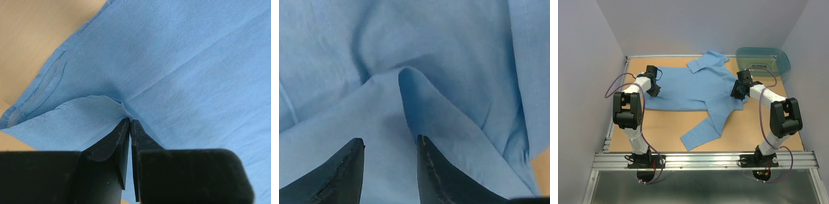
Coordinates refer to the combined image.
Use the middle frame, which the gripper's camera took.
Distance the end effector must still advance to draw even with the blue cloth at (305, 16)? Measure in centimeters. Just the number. 6.4
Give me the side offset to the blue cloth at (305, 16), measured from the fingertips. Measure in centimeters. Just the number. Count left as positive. 4.6
